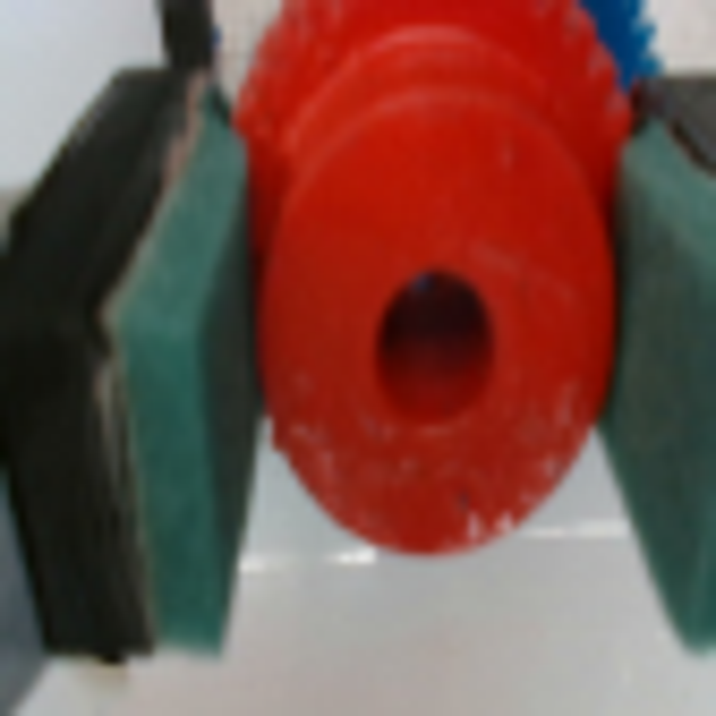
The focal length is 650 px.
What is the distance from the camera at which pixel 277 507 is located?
15.14 inches

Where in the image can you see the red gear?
(430, 302)
